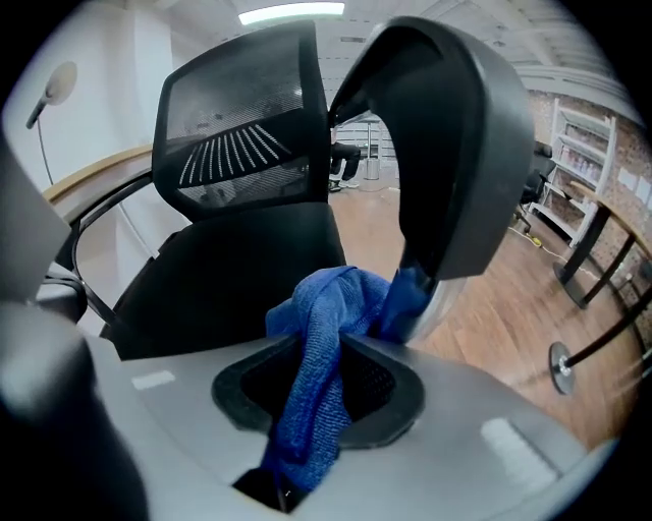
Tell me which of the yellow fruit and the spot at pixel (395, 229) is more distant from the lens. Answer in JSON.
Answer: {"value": null}
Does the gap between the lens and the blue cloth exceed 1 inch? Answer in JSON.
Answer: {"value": true}
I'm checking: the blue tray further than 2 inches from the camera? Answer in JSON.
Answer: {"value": null}
